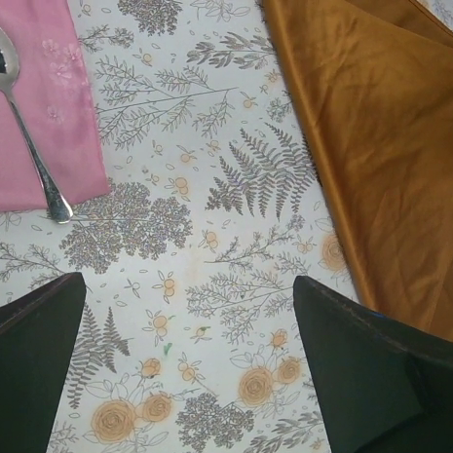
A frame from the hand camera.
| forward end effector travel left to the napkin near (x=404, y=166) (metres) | 0.276 |
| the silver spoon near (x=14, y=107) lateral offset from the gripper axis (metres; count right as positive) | -0.144 |
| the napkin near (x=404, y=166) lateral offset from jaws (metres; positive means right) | 0.255 |
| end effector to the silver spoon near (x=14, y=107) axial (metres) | 0.196 |
